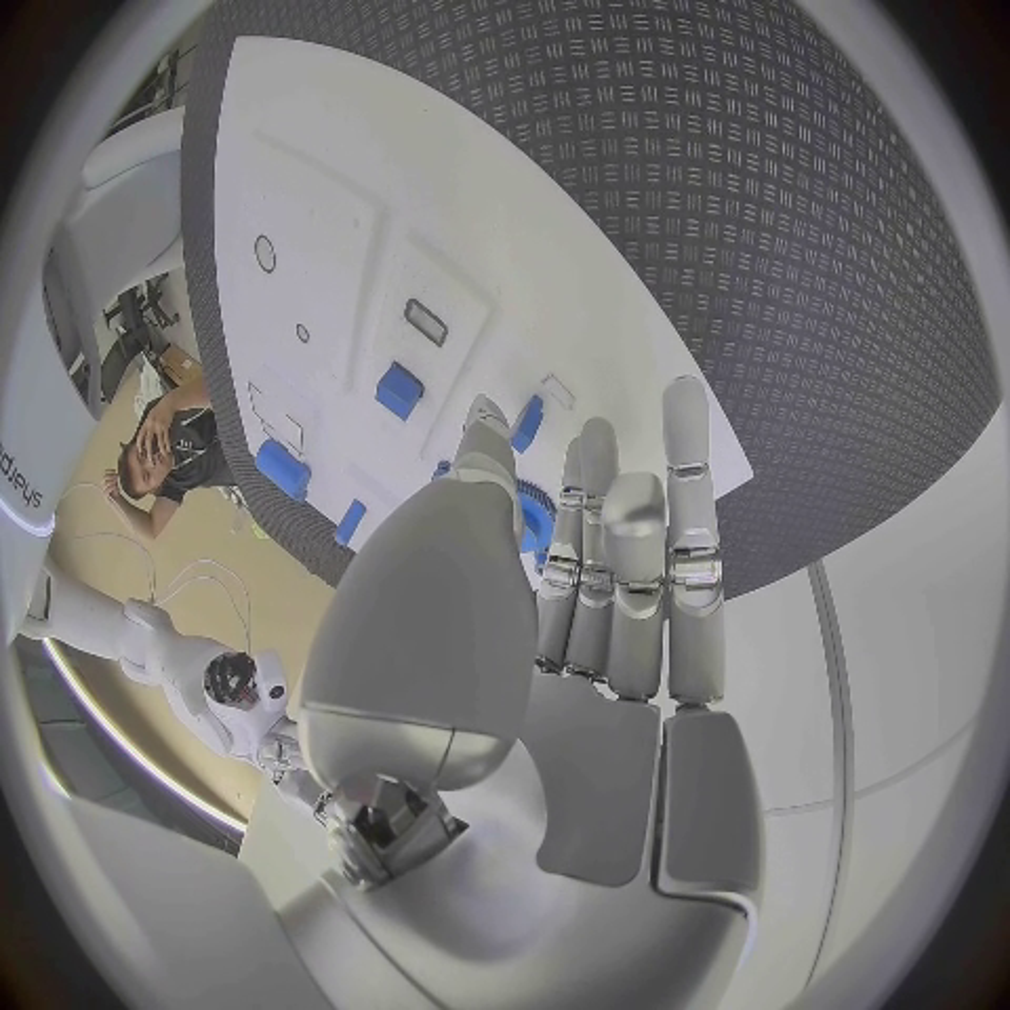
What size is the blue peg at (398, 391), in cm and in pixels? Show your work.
Real span ≈ 2.0 cm
Edges: (387, 407), (411, 375)
Apparent span = √((411 - 387)² + (407 - 375)²) = 40 px
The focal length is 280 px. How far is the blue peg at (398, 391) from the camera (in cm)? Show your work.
Distance = focal length · real span / apparent span = 280 · 2.0 / 40 = 14.0 cm
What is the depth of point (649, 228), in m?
0.09
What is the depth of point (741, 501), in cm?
15.6
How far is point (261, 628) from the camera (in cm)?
111.0
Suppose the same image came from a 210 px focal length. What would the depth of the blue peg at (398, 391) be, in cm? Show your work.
Distance = focal length · real span / apparent span = 210 · 2.0 / 40 = 10.5 cm
